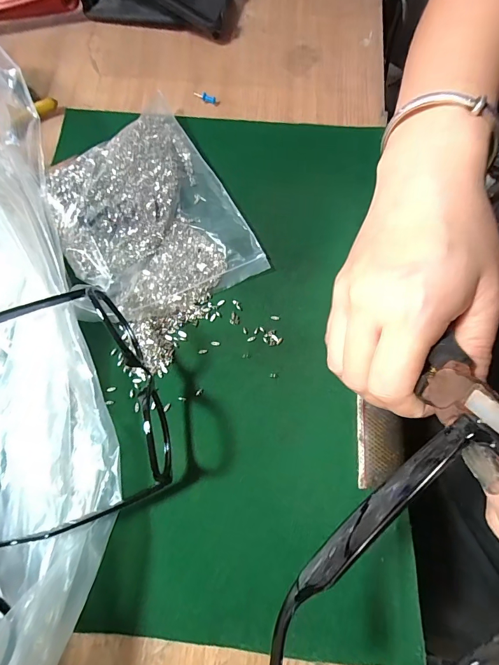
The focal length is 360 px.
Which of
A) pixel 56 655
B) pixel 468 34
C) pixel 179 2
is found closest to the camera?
pixel 56 655

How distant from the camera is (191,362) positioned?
28.5 cm

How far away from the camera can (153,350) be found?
286 millimetres

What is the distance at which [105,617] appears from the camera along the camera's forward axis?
24.3cm

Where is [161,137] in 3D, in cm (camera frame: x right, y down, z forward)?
(-8.0, -17.9, 33.1)

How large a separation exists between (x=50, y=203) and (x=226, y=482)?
0.847 ft

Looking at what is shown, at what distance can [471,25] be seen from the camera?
0.229 metres

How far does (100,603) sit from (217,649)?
0.276 feet

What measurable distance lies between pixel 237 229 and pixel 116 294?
114 mm

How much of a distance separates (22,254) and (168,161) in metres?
0.145

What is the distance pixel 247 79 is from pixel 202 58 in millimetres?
54

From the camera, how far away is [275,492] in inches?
10.32

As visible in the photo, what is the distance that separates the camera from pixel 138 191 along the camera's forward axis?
306mm

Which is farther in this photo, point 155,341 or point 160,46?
point 160,46

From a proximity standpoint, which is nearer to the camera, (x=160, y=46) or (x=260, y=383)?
(x=260, y=383)

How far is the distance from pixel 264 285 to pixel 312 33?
11.38 inches

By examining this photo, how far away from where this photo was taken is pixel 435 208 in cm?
15.2

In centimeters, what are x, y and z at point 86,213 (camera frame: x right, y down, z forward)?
(-13.1, -9.6, 29.1)

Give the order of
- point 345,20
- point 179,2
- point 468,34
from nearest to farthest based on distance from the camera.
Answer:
point 468,34 → point 179,2 → point 345,20

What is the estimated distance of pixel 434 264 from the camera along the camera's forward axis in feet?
0.465

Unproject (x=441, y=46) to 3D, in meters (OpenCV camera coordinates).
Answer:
(0.128, -0.191, 0.241)

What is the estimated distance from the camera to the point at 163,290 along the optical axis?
0.970ft
